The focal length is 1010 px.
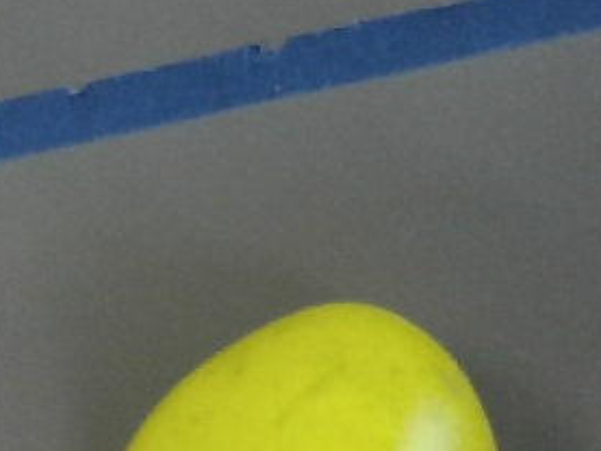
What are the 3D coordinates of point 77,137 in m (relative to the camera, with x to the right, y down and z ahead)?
(-0.037, -0.014, 0.163)

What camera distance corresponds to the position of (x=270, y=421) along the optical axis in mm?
127

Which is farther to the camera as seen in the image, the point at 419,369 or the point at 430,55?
the point at 430,55

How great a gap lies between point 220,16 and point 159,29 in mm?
10

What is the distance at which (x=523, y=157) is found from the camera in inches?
6.64

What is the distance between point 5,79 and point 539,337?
9.7 centimetres

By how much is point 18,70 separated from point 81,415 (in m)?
0.058

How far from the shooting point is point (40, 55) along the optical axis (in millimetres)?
164

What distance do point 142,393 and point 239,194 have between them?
0.036m

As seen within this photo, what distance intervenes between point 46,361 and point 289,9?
0.231 ft

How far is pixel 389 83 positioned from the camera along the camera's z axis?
0.168 metres

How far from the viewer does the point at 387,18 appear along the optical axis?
0.551ft

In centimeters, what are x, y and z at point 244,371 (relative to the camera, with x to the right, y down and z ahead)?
(-0.8, 1.9, 13.4)

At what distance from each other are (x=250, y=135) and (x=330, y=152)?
0.53 inches

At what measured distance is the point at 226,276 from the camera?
164 millimetres

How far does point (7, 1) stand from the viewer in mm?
164

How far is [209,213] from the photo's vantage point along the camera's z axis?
0.540ft

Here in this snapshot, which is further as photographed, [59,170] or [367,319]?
[59,170]

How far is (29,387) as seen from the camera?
16.1cm

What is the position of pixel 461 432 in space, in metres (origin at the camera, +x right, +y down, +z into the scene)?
(0.021, 0.027, 0.134)

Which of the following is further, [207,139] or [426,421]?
[207,139]
